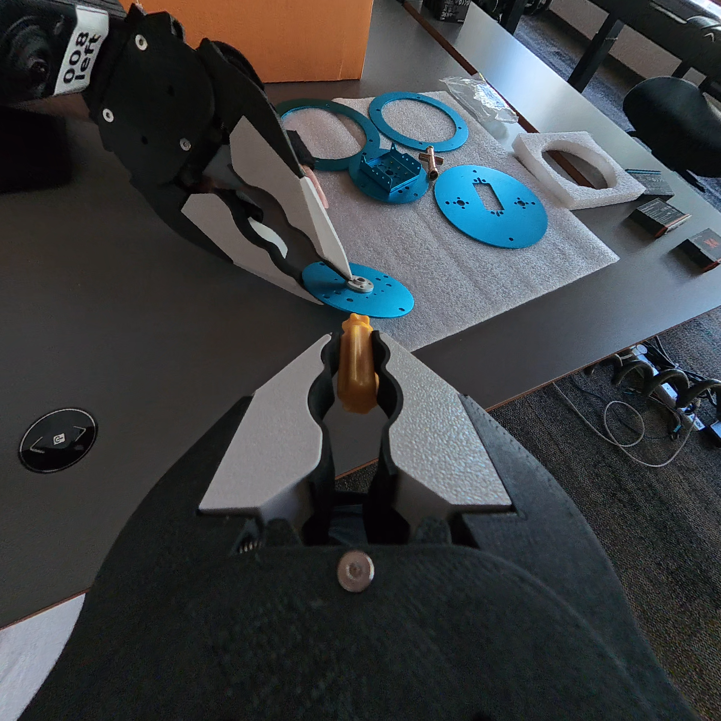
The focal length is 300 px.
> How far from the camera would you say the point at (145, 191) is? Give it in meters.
About 0.183 meters.
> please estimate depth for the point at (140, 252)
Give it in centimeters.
22.4 centimeters or so.
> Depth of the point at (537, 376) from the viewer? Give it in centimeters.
Depth: 23.0 centimeters.
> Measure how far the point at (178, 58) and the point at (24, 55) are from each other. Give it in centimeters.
6.5 centimeters
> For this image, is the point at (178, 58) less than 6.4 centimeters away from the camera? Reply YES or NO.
NO
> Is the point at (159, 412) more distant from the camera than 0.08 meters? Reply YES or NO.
YES
